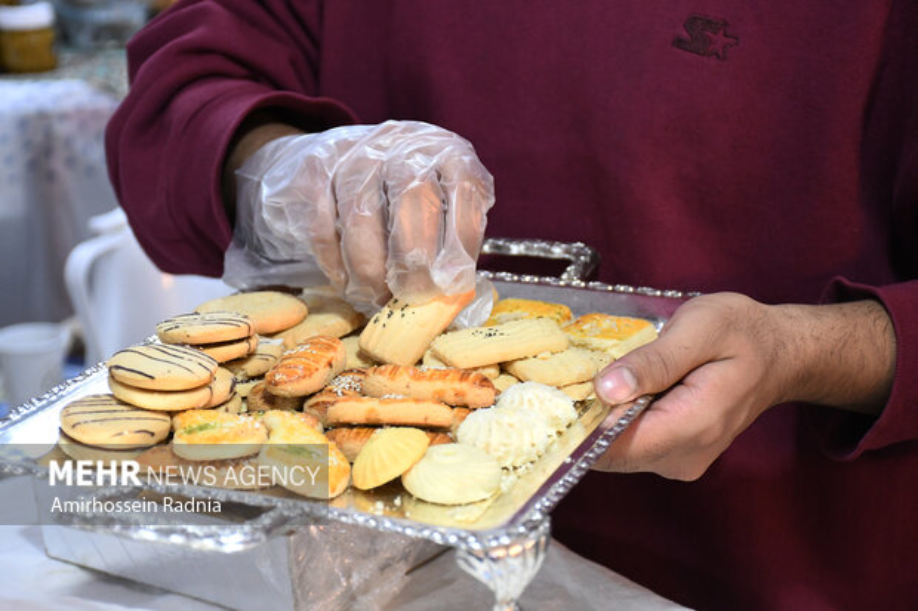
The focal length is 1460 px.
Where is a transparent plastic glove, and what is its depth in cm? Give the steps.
Position in the image: (363, 213)
Edge pixels: (236, 225), (493, 201)
Apparent span = √((493 − 236)² + (225 − 201)²) = 258 px
Actual span ≈ 13.9 cm
Depth = focal length × actual span ÷ apparent span = 1460 × 13.9 ÷ 258 = 78.7 cm
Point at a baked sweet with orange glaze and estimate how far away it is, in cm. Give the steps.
Position in the image: (431, 385)
Edge pixels: (364, 379), (496, 391)
Apparent span = √((496 − 364)² + (391 − 379)²) = 133 px
Actual span ≈ 6.6 cm
Depth = focal length × actual span ÷ apparent span = 1460 × 6.6 ÷ 133 = 72.5 cm
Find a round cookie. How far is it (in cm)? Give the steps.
Position in the image: (178, 397)
Edge pixels: (113, 394), (233, 391)
Apparent span = √((233 − 113)² + (394 − 391)²) = 120 px
Actual span ≈ 5.8 cm
Depth = focal length × actual span ÷ apparent span = 1460 × 5.8 ÷ 120 = 70.6 cm
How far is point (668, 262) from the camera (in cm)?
90.5
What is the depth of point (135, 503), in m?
0.674
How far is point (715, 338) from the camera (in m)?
0.751
